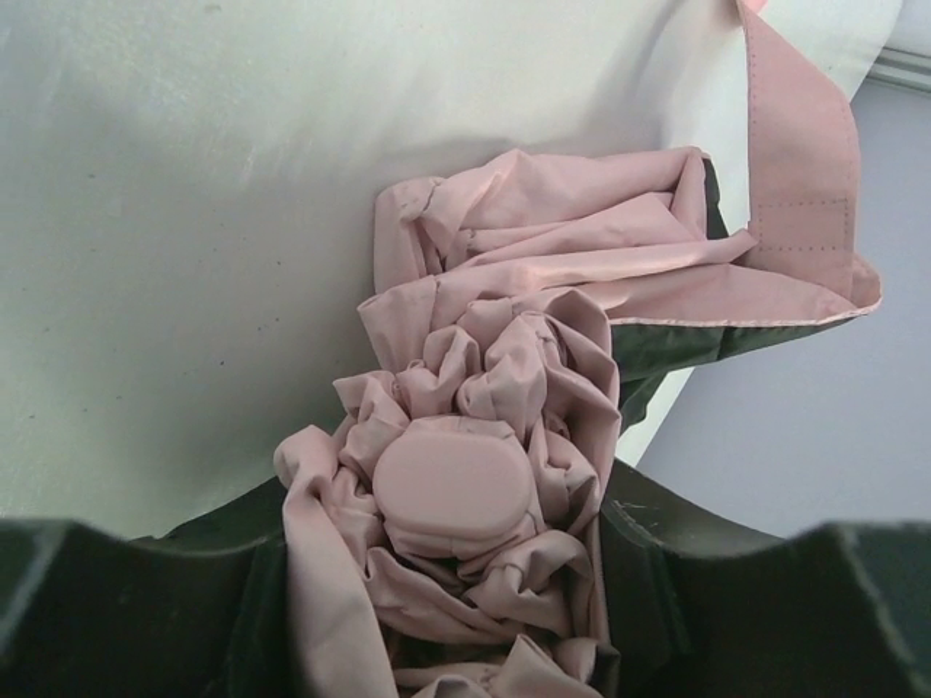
<question>Hey, is the pale pink fabric at (444, 575) within 0.088 m of your fingertips right now? (Y/N)</question>
<answer>Y</answer>
